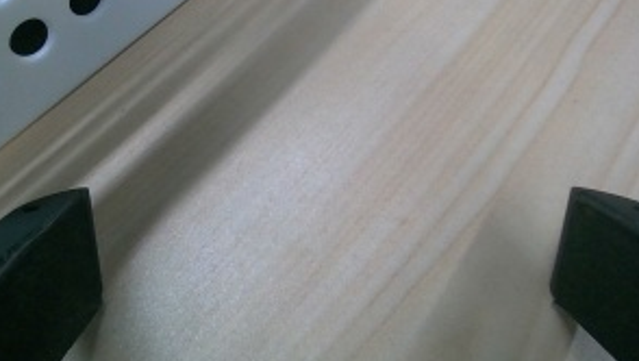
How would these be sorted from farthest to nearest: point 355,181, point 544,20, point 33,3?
point 544,20 → point 355,181 → point 33,3

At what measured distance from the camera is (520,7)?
0.139 meters

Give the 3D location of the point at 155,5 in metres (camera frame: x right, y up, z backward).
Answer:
(-0.042, 0.045, -0.117)

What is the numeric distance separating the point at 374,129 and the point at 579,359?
0.208 ft

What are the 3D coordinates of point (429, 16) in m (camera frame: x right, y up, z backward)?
(0.030, 0.046, -0.135)

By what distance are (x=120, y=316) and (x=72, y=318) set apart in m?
0.019

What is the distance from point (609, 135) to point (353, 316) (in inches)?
3.10

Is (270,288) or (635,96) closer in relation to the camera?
(270,288)

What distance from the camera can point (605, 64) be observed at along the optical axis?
0.132m

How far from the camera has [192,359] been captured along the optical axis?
0.293 feet

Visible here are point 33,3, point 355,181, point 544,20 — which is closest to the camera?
point 33,3

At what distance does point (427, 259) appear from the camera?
4.05 inches

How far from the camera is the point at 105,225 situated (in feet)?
0.326

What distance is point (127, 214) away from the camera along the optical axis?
10.1 centimetres

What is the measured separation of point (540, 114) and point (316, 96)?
0.056m

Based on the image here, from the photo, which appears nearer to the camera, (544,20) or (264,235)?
(264,235)

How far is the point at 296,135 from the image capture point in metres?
0.114

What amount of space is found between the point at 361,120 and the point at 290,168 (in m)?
0.022

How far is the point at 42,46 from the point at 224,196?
2.00 inches

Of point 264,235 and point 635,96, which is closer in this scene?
point 264,235

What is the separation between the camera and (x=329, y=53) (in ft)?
0.413

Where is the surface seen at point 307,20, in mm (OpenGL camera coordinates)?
(-4, 44, -131)

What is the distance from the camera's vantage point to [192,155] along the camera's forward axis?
0.109 m
